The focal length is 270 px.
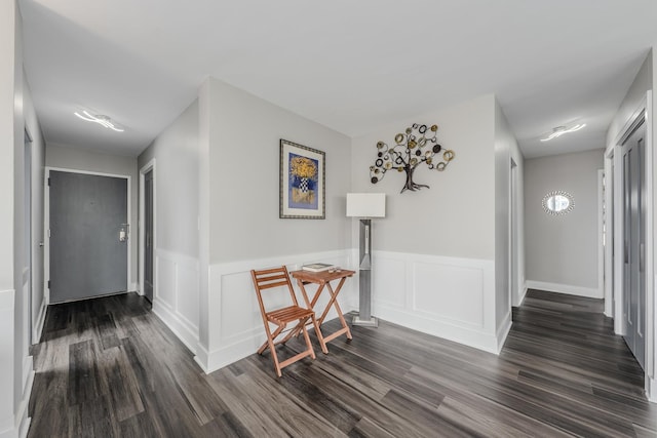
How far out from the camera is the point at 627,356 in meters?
2.54

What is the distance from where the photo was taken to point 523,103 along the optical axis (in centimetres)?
279

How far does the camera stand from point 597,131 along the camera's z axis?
3.64 m

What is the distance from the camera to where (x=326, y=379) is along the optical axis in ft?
7.07

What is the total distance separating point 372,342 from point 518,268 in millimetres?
2972

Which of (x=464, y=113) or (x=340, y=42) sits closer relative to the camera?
(x=340, y=42)

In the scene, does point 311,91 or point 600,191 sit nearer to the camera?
point 311,91

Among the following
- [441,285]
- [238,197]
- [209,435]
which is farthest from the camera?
[441,285]

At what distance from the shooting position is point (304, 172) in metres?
3.15

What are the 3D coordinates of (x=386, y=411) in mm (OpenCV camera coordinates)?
(384, 1279, 1797)

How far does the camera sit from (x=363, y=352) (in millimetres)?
2600

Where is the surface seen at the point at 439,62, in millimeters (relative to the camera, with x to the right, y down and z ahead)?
(869, -1225, 2115)

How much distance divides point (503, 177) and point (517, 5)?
6.12 feet

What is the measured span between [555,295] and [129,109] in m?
6.64

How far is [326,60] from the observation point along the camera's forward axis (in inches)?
82.6

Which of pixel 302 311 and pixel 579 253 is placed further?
pixel 579 253

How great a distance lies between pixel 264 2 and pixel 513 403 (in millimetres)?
3026

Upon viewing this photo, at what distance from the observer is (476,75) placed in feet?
7.55

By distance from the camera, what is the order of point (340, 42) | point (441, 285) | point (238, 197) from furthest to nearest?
point (441, 285)
point (238, 197)
point (340, 42)

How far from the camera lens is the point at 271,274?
9.21 feet

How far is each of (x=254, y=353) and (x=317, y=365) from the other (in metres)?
0.65

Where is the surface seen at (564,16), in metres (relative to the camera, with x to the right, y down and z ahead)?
(1.43, -1.23, 1.65)

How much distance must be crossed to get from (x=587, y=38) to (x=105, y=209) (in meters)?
6.18
